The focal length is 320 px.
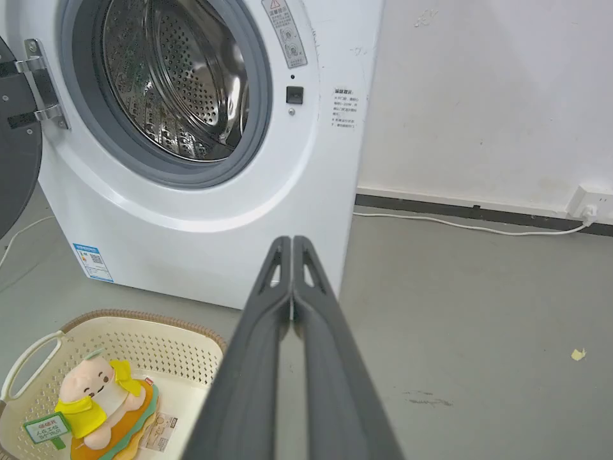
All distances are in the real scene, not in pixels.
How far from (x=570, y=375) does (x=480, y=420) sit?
227 mm

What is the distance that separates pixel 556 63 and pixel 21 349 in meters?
1.366

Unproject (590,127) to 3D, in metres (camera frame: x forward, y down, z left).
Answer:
(0.825, -0.264, -0.733)

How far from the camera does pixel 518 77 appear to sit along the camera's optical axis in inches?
31.02

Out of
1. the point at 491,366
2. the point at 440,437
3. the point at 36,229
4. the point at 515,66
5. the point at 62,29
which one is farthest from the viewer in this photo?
the point at 36,229

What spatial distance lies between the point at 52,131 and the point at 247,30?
39.7 centimetres

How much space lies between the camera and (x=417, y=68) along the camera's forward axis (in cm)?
81.3

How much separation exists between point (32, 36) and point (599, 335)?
3.938 ft

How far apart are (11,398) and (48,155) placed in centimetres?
39.6

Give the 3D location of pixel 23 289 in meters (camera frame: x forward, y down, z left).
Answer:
(0.724, 0.152, 0.715)

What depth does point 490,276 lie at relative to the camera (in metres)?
0.835

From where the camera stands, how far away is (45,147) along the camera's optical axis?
1.690 ft

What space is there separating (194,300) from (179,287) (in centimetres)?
6.5

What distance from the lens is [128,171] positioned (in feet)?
1.747

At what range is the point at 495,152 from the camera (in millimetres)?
902

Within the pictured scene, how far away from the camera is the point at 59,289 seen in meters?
0.728

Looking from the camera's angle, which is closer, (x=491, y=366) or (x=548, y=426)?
(x=548, y=426)

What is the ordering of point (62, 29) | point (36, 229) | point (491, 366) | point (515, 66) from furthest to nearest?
point (36, 229) > point (515, 66) > point (491, 366) > point (62, 29)

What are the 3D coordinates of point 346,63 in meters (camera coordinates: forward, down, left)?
(0.358, -0.191, -0.045)

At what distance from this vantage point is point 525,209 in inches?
38.36

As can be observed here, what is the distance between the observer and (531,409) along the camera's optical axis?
22.40 inches

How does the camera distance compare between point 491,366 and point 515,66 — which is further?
point 515,66

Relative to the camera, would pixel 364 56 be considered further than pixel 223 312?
No
